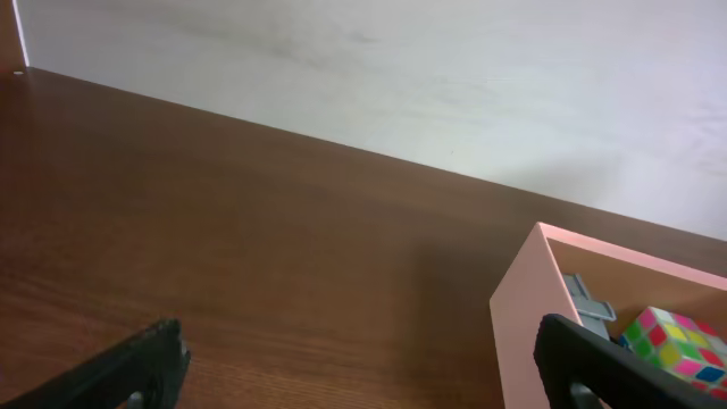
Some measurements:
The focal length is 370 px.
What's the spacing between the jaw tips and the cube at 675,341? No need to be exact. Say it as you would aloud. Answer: Three hundred eighteen millimetres
